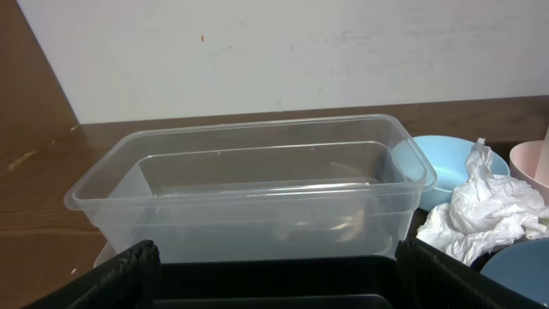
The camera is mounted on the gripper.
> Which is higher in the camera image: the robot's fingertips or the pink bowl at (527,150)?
the pink bowl at (527,150)
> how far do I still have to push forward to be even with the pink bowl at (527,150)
9.1 in
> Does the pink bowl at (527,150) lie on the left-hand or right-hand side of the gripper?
right
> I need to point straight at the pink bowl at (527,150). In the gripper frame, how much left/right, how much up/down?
11.9 in to the right, then 2.7 in down
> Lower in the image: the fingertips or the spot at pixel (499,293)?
the spot at pixel (499,293)
